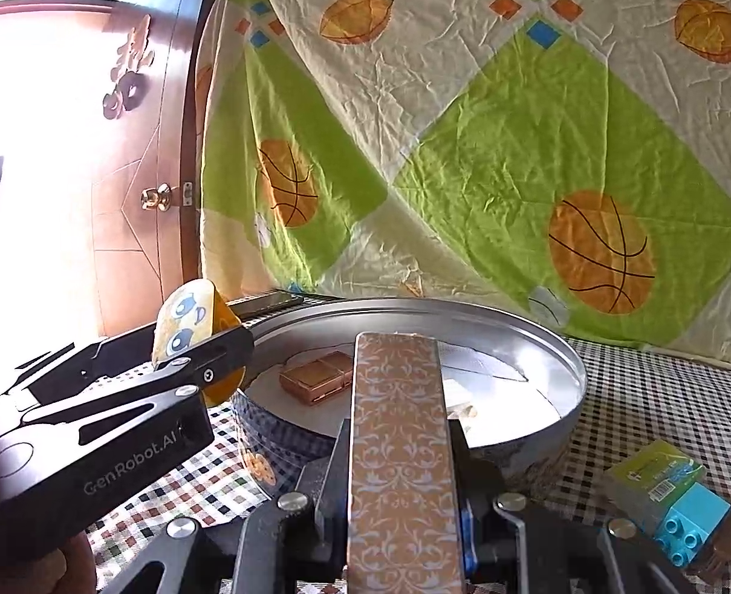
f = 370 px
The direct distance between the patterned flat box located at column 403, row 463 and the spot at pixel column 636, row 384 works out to 389 mm.
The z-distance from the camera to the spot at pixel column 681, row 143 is 320 mm.
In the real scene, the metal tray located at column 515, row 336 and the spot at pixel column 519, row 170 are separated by 243 mm, point to point.
